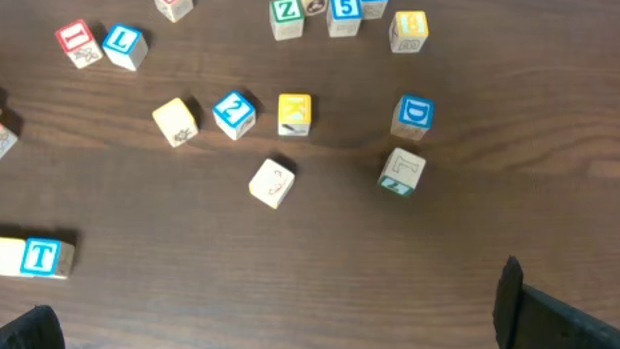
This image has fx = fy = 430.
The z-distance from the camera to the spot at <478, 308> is 40.0 centimeters.
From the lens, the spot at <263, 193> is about 38.4 centimeters away.
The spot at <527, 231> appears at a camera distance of 42.7 centimeters.
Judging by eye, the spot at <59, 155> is 40.3 centimeters from the camera.
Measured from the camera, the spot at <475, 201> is 43.1 centimeters away.
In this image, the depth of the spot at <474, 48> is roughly 48.5 centimeters.
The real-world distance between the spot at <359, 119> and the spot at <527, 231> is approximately 19.1 centimeters.
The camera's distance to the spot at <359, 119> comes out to 44.6 centimeters.
